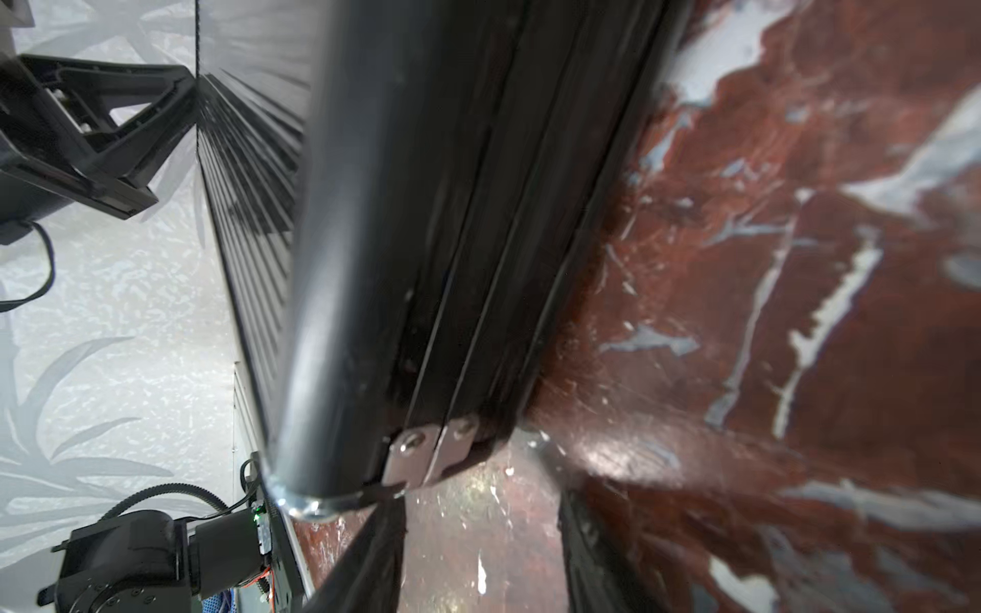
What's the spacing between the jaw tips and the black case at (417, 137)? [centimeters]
Around 9 centimetres to the black case.

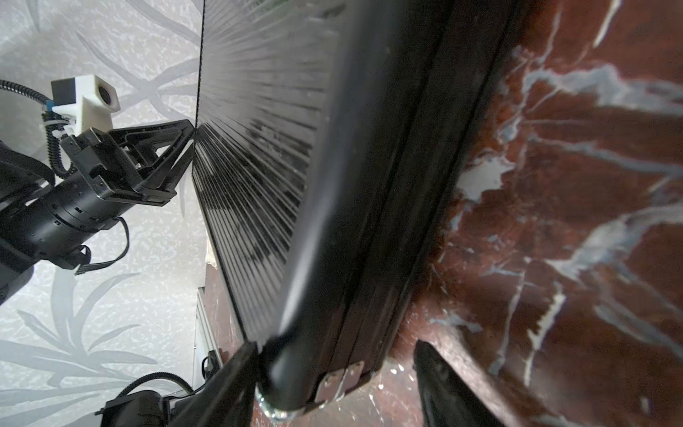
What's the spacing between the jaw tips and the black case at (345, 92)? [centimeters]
Around 9 centimetres to the black case.

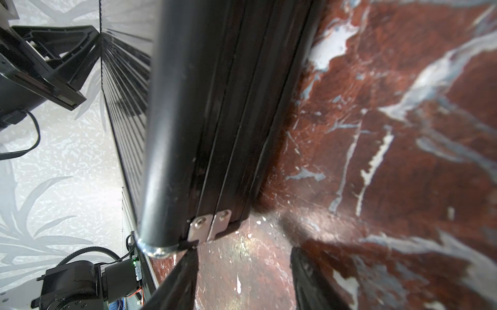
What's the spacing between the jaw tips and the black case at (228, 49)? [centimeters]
Around 9 centimetres to the black case.

